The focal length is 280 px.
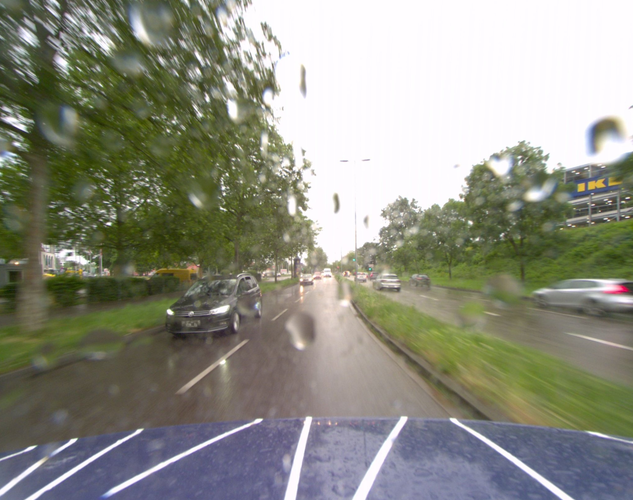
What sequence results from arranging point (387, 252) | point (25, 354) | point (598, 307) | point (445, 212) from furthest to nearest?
point (387, 252) → point (445, 212) → point (598, 307) → point (25, 354)

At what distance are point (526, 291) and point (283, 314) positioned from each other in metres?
19.4

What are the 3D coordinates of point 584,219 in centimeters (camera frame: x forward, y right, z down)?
(7638, 6952, -771)

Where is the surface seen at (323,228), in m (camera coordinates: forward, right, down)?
(37.77, 0.89, -2.70)

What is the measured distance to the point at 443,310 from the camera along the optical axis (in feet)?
41.0

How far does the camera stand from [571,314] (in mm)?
11383

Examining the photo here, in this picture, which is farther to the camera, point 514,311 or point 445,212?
point 445,212

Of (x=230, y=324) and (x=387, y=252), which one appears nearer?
(x=230, y=324)

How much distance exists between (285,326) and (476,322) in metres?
6.27

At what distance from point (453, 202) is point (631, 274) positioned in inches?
807

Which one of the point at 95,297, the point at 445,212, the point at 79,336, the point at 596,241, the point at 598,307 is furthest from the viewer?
the point at 445,212

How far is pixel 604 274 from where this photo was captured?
70.2 feet

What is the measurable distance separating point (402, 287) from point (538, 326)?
41.0 feet

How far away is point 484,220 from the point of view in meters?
25.7

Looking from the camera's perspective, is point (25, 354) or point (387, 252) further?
point (387, 252)

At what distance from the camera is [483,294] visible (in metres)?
22.5

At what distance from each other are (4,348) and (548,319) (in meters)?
16.1

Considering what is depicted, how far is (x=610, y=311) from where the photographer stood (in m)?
9.86

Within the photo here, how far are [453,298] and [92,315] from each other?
19857mm

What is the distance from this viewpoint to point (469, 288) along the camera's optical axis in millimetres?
26200

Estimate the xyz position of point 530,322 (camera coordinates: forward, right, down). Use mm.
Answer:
(9604, 7258, 2502)

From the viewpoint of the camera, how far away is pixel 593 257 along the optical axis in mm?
25788

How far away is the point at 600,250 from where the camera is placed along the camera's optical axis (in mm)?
25796
